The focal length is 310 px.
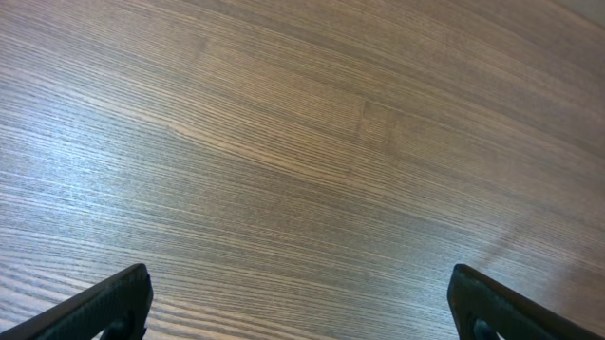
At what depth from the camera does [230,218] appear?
24.8cm

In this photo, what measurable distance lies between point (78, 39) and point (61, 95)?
0.051 meters

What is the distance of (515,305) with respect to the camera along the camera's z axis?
0.068 m

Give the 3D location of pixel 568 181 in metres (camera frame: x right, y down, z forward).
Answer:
(0.320, 0.014, 0.366)

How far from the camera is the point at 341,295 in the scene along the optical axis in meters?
0.257

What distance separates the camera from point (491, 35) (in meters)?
0.394

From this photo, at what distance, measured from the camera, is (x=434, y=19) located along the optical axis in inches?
14.64

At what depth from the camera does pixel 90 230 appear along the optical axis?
21.9 centimetres

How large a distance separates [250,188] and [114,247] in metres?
0.107

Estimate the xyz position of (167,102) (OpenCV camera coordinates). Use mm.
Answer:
(-113, -57, 258)

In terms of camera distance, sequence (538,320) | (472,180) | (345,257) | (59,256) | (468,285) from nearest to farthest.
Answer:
(538,320)
(468,285)
(59,256)
(345,257)
(472,180)

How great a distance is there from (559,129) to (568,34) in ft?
0.537

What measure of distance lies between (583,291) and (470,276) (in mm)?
371

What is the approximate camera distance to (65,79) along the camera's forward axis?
24.0 centimetres

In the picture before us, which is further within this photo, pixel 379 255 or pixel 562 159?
pixel 562 159

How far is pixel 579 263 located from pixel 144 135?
463mm

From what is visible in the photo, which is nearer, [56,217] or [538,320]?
[538,320]

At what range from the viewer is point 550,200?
350mm

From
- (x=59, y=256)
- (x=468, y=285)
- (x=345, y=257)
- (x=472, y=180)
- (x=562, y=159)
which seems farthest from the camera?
(x=562, y=159)

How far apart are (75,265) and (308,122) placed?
212 millimetres

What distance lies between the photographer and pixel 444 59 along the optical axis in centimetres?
36.0

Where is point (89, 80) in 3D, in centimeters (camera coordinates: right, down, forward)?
(-17.1, -7.2, 24.5)

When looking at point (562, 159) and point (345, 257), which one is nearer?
point (345, 257)
